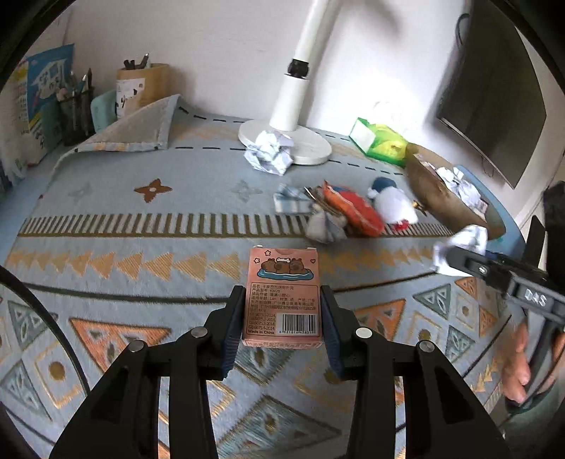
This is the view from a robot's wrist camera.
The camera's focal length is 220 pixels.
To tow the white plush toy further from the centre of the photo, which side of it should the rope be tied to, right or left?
right
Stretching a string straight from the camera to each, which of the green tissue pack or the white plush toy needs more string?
the green tissue pack
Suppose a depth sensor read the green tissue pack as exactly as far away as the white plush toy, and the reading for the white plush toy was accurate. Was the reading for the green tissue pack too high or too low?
too low
